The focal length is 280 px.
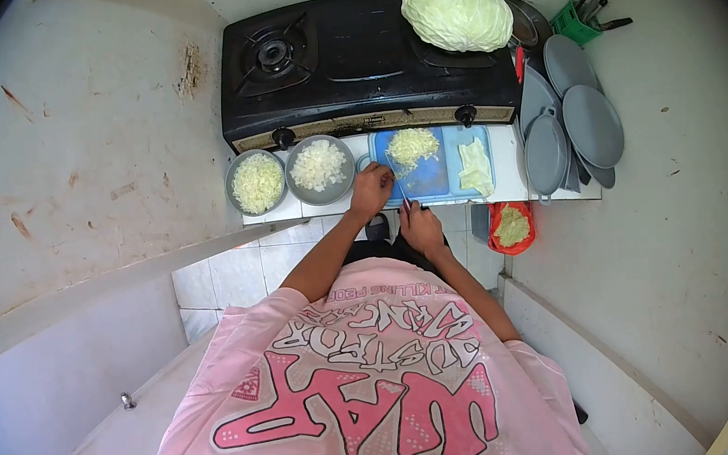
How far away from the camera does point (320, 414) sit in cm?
19.5

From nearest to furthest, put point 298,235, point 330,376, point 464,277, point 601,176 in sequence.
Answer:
1. point 330,376
2. point 464,277
3. point 601,176
4. point 298,235

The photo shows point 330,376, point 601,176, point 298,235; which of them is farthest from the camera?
point 298,235

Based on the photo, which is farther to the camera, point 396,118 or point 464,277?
point 396,118

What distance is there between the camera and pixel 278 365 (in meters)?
0.259

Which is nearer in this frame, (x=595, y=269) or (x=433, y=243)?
(x=433, y=243)

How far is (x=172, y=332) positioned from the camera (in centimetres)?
157.7

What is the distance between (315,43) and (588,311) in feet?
3.533

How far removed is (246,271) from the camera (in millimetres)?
1619

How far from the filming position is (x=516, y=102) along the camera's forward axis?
0.570 metres

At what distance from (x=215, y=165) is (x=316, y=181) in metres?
0.256

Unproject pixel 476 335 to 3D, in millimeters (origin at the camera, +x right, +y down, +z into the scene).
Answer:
(143, 135, 320)

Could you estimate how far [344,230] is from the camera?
0.544 meters

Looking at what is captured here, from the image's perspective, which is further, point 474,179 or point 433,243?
point 474,179

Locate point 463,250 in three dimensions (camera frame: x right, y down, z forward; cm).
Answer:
(56.7, 12.4, 154.8)

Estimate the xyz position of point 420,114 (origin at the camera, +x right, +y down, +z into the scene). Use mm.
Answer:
(127, -260, 603)

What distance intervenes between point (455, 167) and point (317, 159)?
34.0 cm

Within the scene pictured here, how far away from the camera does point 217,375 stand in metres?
0.237

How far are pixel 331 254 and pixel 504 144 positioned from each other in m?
0.546

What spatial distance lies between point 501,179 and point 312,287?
0.560 metres

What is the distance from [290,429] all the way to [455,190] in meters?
0.627

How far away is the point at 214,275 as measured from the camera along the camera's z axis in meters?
1.661

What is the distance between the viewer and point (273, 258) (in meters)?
1.628
